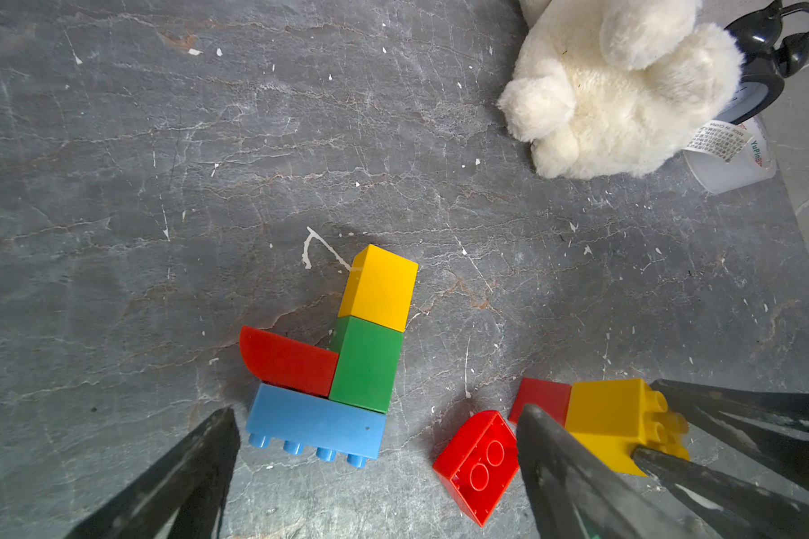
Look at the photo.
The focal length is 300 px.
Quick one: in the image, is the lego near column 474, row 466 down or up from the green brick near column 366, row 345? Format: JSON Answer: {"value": "down"}
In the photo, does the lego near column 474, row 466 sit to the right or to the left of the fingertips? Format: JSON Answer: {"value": "right"}
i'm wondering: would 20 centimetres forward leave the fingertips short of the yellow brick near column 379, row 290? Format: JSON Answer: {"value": false}
